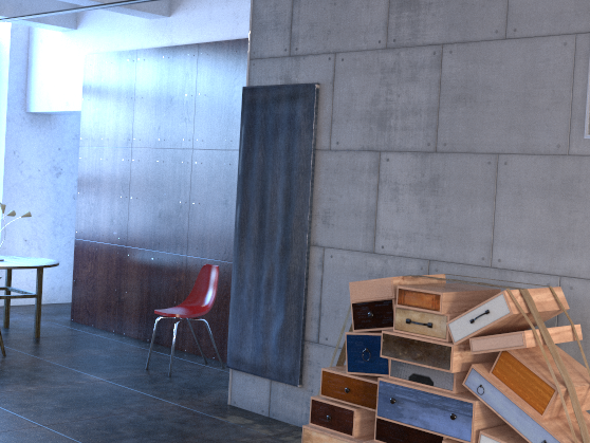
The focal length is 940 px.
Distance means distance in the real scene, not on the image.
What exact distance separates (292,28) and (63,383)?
3.54 m

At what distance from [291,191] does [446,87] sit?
1587mm

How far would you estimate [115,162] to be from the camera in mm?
10878

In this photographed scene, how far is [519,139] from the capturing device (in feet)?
17.9

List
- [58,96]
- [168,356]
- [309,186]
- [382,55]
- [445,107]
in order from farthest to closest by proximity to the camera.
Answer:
[58,96] → [168,356] → [309,186] → [382,55] → [445,107]

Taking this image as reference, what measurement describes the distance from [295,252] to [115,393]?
204 cm

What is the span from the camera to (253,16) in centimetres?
742

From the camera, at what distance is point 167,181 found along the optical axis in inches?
397

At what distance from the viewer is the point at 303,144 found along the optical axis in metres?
6.89

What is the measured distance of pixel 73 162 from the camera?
42.9 feet

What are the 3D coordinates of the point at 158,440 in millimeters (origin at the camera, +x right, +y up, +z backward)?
(-904, -1467, -6458)

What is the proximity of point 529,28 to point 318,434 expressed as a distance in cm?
274

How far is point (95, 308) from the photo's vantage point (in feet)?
36.5

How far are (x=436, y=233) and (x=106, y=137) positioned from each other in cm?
601

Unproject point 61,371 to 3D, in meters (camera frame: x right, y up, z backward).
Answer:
(-2.03, -1.32, -8.60)

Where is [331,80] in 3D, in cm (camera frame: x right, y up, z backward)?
(26, 101, -673)

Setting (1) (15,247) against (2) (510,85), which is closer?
(2) (510,85)

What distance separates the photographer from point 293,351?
6935 mm

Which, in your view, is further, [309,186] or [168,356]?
[168,356]

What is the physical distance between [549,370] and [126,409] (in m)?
3.73

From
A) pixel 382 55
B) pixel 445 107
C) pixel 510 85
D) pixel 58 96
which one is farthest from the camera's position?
pixel 58 96

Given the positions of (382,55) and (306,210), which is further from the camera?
(306,210)

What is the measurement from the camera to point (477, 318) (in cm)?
472
